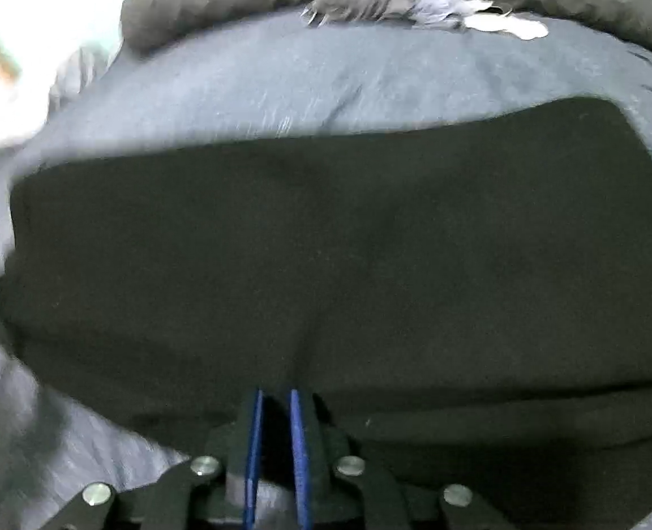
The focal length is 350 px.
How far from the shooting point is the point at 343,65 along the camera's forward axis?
343 mm

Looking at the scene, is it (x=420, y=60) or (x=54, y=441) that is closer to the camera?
(x=54, y=441)

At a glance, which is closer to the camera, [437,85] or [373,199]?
[373,199]

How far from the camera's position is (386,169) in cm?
14.6

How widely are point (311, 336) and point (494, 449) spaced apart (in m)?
0.07

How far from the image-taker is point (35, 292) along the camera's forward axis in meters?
0.14

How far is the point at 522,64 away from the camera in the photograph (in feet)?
1.01

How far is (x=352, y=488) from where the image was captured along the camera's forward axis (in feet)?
0.21

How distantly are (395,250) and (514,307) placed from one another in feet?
0.15

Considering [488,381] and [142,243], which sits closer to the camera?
[488,381]

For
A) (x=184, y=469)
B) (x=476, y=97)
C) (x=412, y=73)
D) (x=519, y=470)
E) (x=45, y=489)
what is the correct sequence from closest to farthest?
1. (x=184, y=469)
2. (x=519, y=470)
3. (x=45, y=489)
4. (x=476, y=97)
5. (x=412, y=73)

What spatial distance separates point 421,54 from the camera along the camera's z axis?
0.34 metres

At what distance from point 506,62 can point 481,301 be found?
1.186 feet

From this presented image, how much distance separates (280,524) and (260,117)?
0.30 metres

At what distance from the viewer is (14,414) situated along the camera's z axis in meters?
0.15

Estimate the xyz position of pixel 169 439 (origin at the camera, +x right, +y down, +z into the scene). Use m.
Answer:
(-0.063, 0.071, 0.120)

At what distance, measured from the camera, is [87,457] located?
128mm

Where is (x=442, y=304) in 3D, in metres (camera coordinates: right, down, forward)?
(0.038, 0.012, 0.110)

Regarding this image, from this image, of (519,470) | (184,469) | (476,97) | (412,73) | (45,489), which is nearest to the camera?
(184,469)

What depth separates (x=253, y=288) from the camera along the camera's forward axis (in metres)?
0.13

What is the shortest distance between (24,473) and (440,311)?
240 mm

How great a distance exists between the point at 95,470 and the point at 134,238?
0.12m

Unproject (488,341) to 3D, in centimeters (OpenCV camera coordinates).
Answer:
(5.2, 2.2, 10.0)
